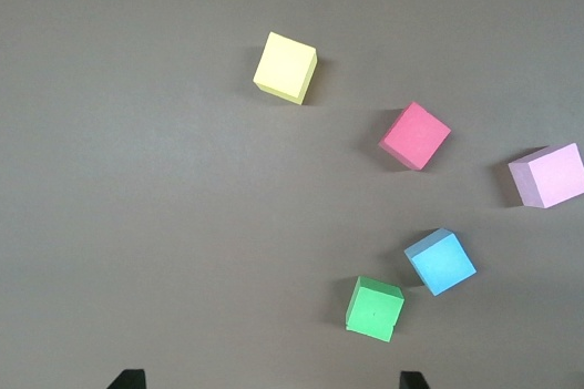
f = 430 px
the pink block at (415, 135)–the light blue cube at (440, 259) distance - 159 millimetres
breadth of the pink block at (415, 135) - 62 millimetres
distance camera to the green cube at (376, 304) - 558 millimetres
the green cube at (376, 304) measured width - 64 millimetres
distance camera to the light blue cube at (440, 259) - 546 millimetres
